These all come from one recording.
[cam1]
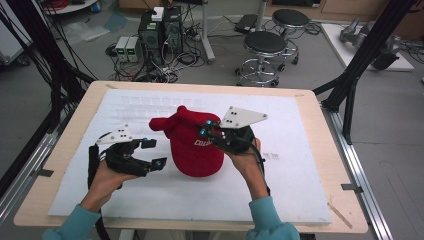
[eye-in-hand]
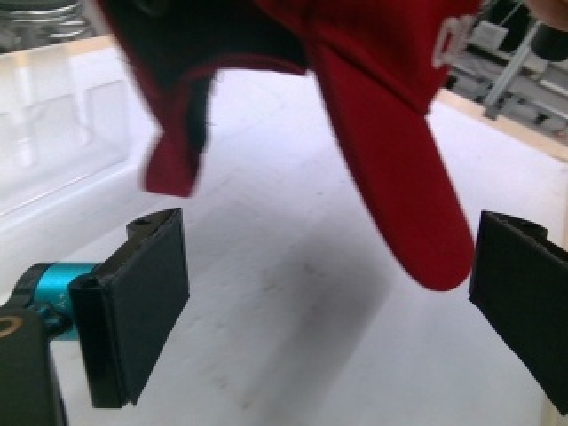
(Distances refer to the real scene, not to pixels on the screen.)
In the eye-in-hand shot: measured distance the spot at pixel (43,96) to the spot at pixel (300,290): 24.1 cm
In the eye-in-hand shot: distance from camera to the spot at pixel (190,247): 26.1 cm
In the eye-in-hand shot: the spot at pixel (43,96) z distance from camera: 29.3 cm
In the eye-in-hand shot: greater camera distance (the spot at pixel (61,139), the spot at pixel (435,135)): The spot at pixel (435,135)
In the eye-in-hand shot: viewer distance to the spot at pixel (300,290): 25.5 cm
